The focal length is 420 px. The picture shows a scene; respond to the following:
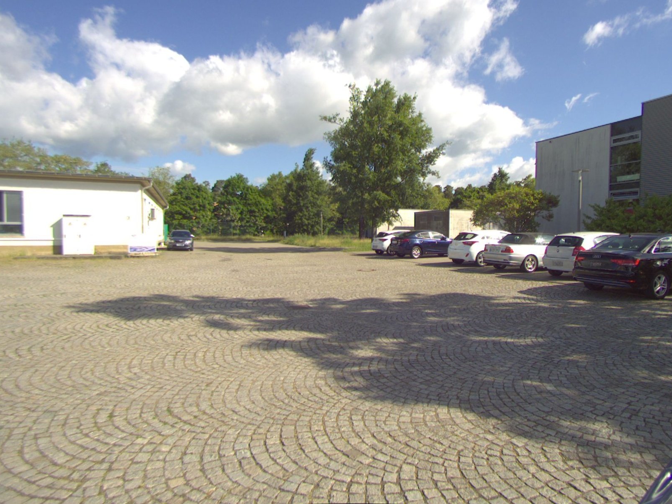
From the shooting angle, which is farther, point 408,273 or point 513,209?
point 513,209

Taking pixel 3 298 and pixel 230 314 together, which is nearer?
pixel 230 314

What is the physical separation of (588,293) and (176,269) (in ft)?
48.2

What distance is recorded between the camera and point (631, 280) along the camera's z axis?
350 inches

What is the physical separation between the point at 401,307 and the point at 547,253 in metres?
6.75

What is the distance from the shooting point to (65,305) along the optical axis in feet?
29.5

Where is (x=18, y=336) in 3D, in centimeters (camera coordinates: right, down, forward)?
(-472, 120, 647)

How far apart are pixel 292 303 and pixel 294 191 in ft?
182

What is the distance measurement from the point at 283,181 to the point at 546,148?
53.5 metres

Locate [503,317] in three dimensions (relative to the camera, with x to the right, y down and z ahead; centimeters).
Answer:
(314, 118, 764)

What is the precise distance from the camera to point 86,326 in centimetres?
716

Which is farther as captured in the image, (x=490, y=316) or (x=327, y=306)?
(x=327, y=306)

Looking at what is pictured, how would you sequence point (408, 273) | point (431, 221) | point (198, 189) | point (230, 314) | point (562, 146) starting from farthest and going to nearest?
point (198, 189) > point (431, 221) > point (562, 146) > point (408, 273) > point (230, 314)

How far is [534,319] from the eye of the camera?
7367mm

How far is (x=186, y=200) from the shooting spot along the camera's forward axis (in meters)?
72.4

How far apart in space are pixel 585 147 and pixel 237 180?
59.1 meters

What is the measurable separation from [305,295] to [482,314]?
15.2ft

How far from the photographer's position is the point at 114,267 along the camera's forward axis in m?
17.7

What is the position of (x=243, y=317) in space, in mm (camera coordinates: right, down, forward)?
(-1764, 1212, 8139)

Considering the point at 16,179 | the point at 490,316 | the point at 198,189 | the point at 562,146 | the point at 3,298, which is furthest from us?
the point at 198,189

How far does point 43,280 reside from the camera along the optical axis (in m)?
13.2

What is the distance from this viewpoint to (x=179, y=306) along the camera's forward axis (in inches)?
360

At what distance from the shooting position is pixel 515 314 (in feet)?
25.4
